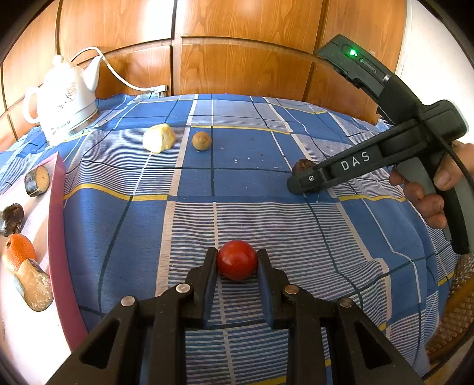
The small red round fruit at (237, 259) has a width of 2.5 cm.
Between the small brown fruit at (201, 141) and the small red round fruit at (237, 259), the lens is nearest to the small red round fruit.
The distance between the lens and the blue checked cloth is 22.3 cm.
